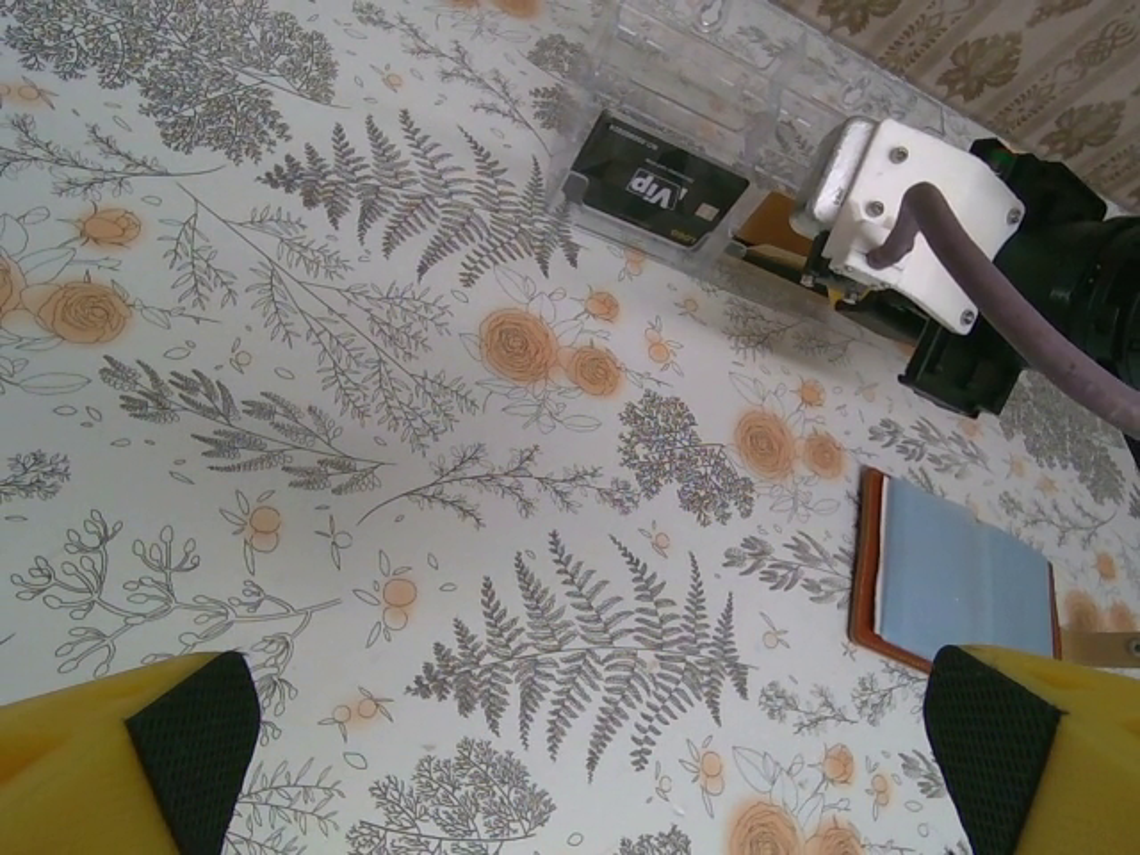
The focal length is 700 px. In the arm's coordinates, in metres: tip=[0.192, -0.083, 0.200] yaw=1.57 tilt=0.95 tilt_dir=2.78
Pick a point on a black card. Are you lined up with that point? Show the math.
Black card: at (654, 186)
Spot straight below the gripper: (359, 713)
Gap right in the picture ≈ 0.113 m
Gap up in the picture ≈ 0.252 m
Picture right, in the arm's axes = (cos(yaw), sin(yaw)) = (cos(1.57), sin(1.57)) = (0.001, 1.000)
Picture up, in the arm's axes = (-sin(yaw), cos(yaw)) = (-1.000, 0.001)
Move = gap right × picture right + gap up × picture up = 0.113 × (0.001, 1.000) + 0.252 × (-1.000, 0.001) = (-0.252, 0.113) m
New position = tip + move = (0.192, -0.083) + (-0.252, 0.113) = (-0.060, 0.030) m
Length of the move = √((-0.252)² + 0.113²) = 0.276 m
Lined up (within 0.02 m)? 0.276 ≥ 0.02, so no
